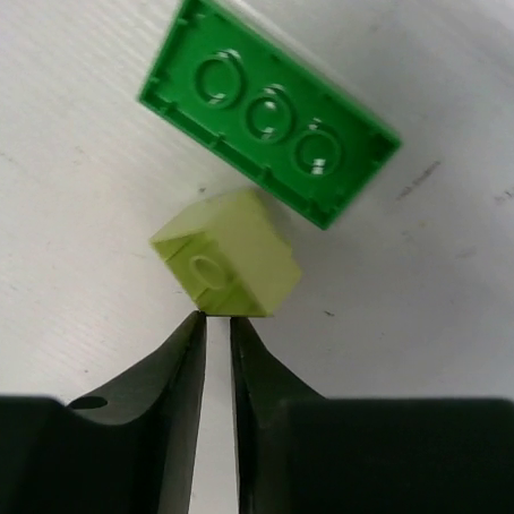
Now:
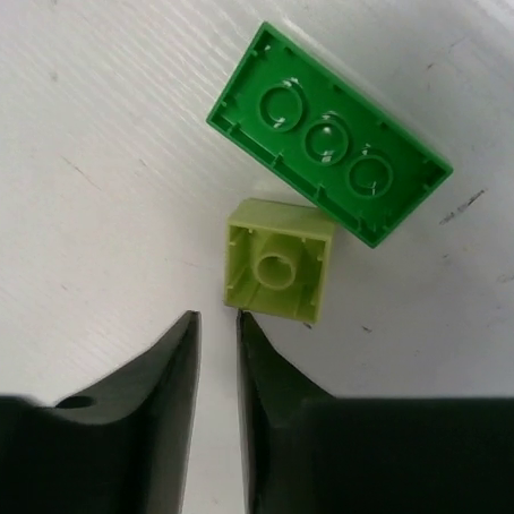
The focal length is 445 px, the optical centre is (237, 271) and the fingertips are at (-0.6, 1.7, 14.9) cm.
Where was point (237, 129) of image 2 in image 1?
[173, 108]
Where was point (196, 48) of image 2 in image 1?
[123, 20]
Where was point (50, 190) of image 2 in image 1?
out of view
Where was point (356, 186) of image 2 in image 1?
[303, 164]
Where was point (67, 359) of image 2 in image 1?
[24, 361]
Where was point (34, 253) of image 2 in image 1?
out of view
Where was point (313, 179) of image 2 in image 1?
[258, 159]
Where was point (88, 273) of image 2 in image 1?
[37, 271]
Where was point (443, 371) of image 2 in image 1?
[410, 355]
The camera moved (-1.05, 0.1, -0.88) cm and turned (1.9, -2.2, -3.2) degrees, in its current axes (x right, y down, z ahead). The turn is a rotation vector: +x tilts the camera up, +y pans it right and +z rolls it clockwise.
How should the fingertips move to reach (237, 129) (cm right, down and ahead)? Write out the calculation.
In image 1: (173, 108)
Lens distortion: small
Without the rotation = (173, 108) rotated by (-1.9, 2.2, 3.2) degrees = (200, 122)
Parallax in x = 200 − 237 = -37 px
Pixels from centre = 200 − 237 = -37 px
Depth = (focal length × move right − pixels from centre × move ahead) / parallax = (445 × (-1.05) − (-37) × (-0.88)) / (-37) = (-467.25 − 32.56) / (-37) = -499.81 / (-37) = 13.5 cm
Right of the camera = (x − centre x) × depth / focal length = (237 − 237) × 13.5 / 445 = 0.0 cm
Down from the camera = (y − centre y) × depth / focal length = (129 − 271) × 13.5 / 445 = -4.3 cm
Offset = (right, down, depth) − fingertips = (0.0, -4.3, 13.5) − (-0.6, 1.7, 14.9) = (0.6, -6.0, -1.4) cm
Would closing now pinch that exact spot? no
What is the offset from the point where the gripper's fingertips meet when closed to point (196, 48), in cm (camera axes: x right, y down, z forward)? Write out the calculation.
In image 1: (123, 20)
Lens distortion: small
Without the rotation = (123, 20) rotated by (-1.9, 2.2, 3.2) degrees = (156, 36)
Parallax in x = 156 − 196 = -40 px
Pixels from centre = 156 − 237 = -81 px
Depth = (focal length × move right − pixels from centre × move ahead) / parallax = (445 × (-1.05) − (-81) × (-0.88)) / (-40) = (-467.25 − 71.28) / (-40) = -538.53 / (-40) = 13.5 cm
Right of the camera = (x − centre x) × depth / focal length = (196 − 237) × 13.5 / 445 = -1.2 cm
Down from the camera = (y − centre y) × depth / focal length = (48 − 271) × 13.5 / 445 = -6.8 cm
Offset = (right, down, depth) − fingertips = (-1.2, -6.8, 13.5) − (-0.6, 1.7, 14.9) = (-0.6, -8.5, -1.4) cm
Would closing now pinch that exact spot? no
